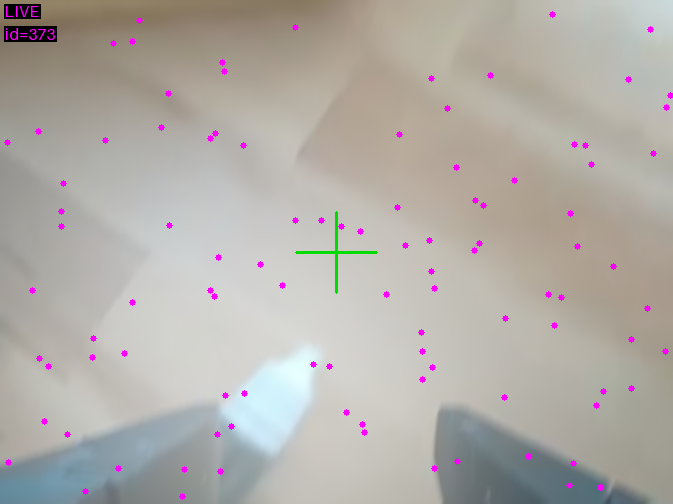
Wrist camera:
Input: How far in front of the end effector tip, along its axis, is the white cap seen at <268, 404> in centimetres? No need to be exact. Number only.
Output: 5
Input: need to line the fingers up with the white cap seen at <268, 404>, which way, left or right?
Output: left
